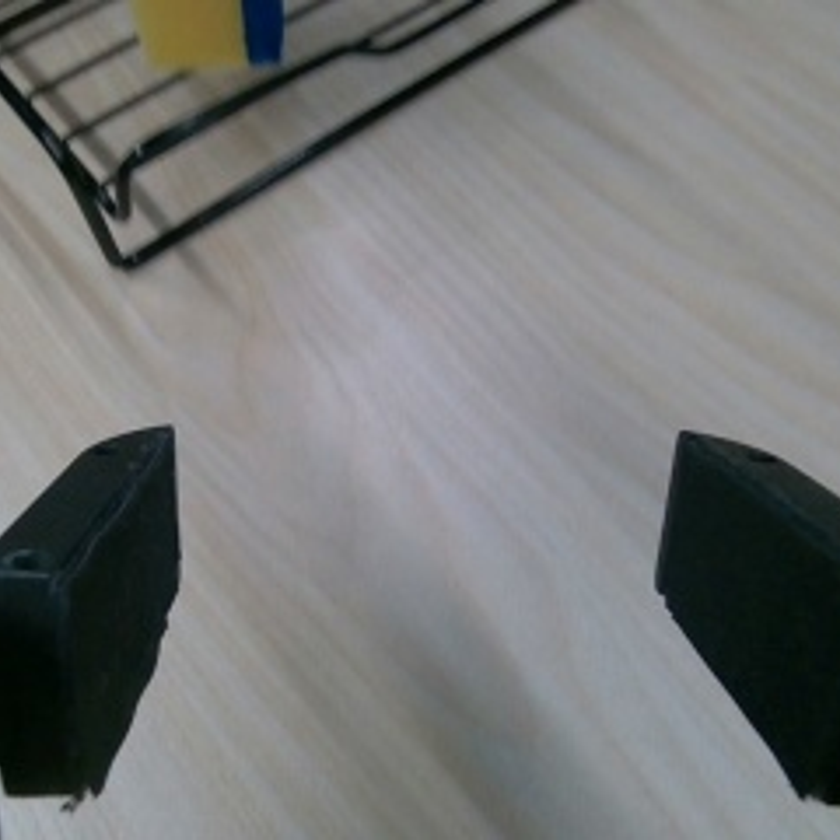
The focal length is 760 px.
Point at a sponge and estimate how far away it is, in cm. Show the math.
Position in the image: (204, 43)
Edge pixels: (141, 33), (281, 33)
Apparent size = 281 - 141 = 140 px
Physical size ≈ 3.3 cm
Distance from the camera = focal length × physical size / apparent size = 760 × 3.3 / 140 = 17.9 cm
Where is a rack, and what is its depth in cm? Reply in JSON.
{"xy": [50, 47], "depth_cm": 24.2}
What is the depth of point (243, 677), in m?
0.164
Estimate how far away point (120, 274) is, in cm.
20.7
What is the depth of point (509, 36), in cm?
24.5
